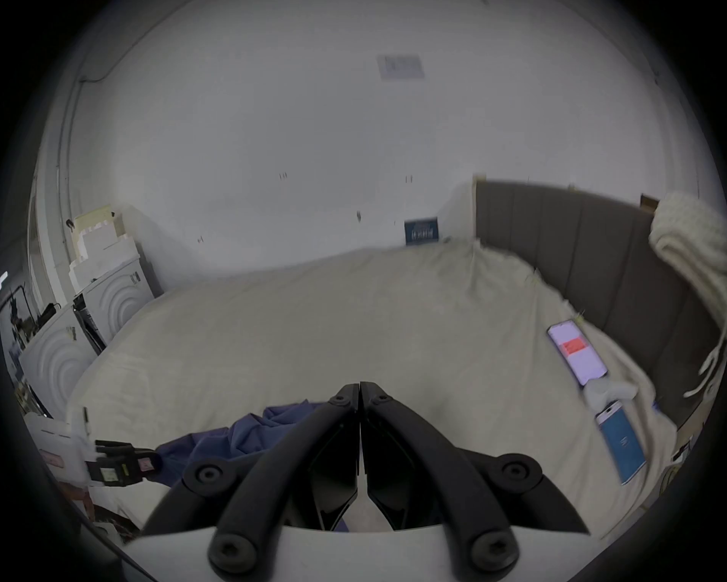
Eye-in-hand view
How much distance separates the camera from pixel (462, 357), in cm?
Roughly 37.0 centimetres from the viewpoint.
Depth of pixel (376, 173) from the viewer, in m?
Looks like 0.943 metres.
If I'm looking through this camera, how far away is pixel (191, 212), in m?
Around 0.984 metres.
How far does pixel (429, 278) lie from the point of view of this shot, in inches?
Depth: 26.3 inches.
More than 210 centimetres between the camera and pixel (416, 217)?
nope
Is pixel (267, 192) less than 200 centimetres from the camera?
yep
